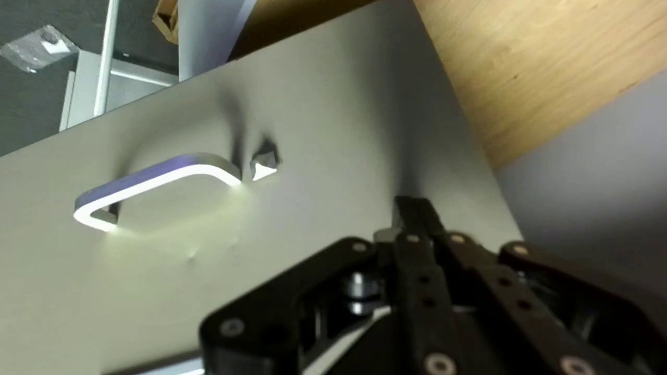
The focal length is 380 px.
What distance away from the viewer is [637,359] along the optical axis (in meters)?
0.09

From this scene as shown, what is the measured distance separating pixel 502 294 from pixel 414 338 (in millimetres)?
31

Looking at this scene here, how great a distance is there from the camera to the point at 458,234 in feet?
0.43

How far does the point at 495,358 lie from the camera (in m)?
0.08

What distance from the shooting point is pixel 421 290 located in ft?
0.30

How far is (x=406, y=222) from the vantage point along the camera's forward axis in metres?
0.14

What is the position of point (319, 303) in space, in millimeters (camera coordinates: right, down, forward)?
(-5, 31, 101)

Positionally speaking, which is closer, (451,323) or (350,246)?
(451,323)

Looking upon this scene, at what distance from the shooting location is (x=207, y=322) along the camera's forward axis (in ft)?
0.29

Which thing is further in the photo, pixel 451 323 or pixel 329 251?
pixel 329 251

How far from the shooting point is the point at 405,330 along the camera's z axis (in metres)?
0.08

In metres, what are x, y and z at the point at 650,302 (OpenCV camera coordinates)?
(0.079, 0.029, 0.097)

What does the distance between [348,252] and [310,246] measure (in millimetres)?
89

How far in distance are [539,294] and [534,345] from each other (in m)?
0.04

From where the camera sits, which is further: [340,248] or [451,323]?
[340,248]

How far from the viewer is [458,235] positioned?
0.426ft
